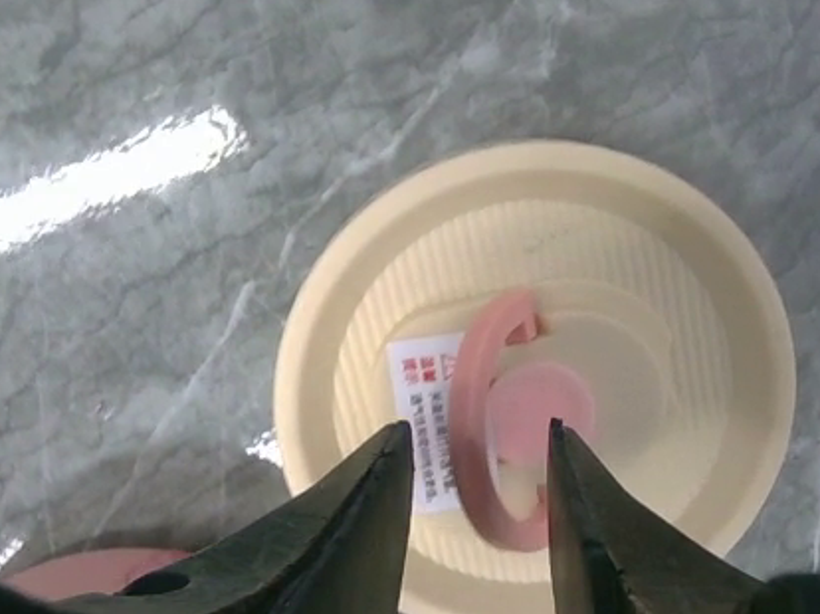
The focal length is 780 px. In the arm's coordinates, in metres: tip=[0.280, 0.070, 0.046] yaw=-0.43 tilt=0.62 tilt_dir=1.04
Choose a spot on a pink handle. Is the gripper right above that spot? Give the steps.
Pink handle: at (510, 321)
Spot straight below the gripper: (475, 423)
Error right in the picture ≈ 0.009 m
Error up in the picture ≈ 0.019 m
Picture right, in the arm's axes = (cos(yaw), sin(yaw)) = (cos(-0.43), sin(-0.43)) = (0.909, -0.417)
Picture up, in the arm's axes = (-sin(yaw), cos(yaw)) = (0.417, 0.909)
Move = error right × picture right + error up × picture up = 0.009 × (0.909, -0.417) + 0.019 × (0.417, 0.909) = (0.016, 0.014) m
New position = tip + move = (0.280, 0.070) + (0.016, 0.014) = (0.296, 0.084) m
Distance to move = √(0.016² + 0.014²) = 0.021 m
Lined up (within 0.02 m)? 0.021 ≥ 0.02, so no
